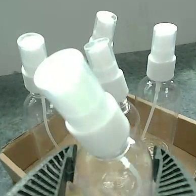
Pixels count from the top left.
> Is the spot at pixel (165,133) nearer to the point the photo was taken from than the bottle at (107,182)? Yes or no?
no
> Is the spot at pixel (158,71) nearer to the point the photo was taken from than the spot at pixel (108,58)? Yes or no?
no
> Is the spot at pixel (124,78) nearer to the point the photo was taken from than the spot at pixel (141,180)? Yes or no?
no
> Is the spot at pixel (172,104) nearer to the point the photo was taken from than the spot at pixel (180,177)? Yes or no?
no
